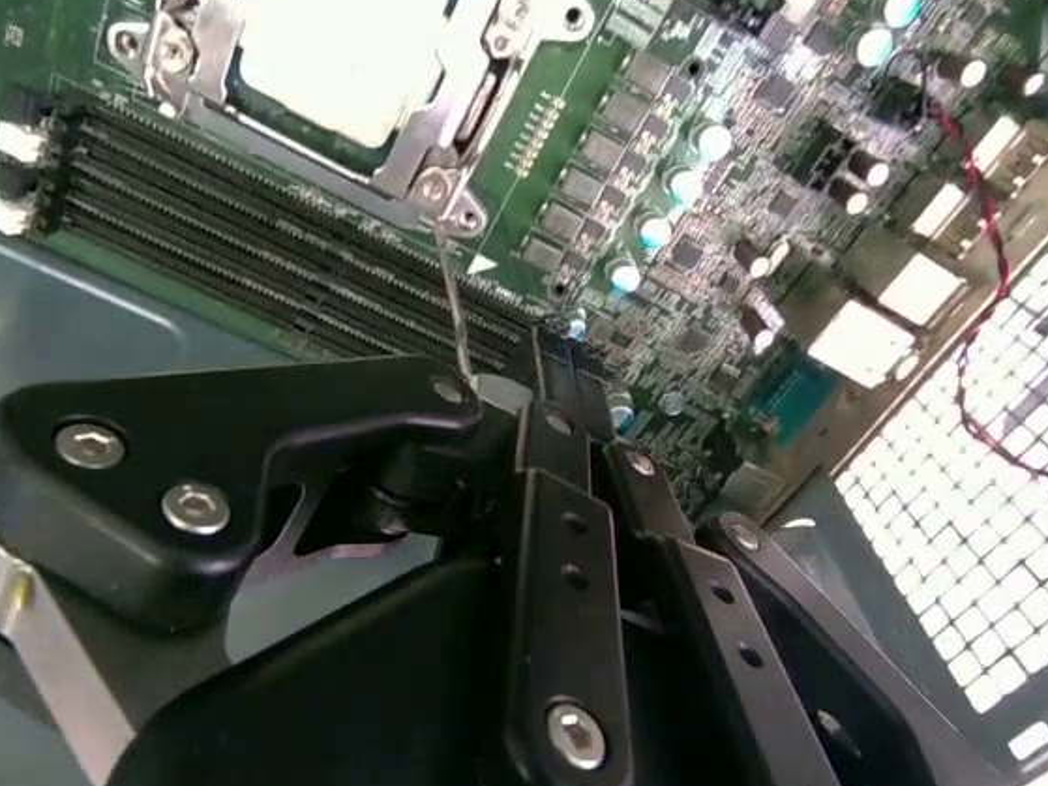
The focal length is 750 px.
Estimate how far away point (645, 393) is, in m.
0.23
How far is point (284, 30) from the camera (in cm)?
17.2
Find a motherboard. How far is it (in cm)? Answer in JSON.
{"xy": [647, 166], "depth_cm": 19.5}
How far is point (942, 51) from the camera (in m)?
0.18
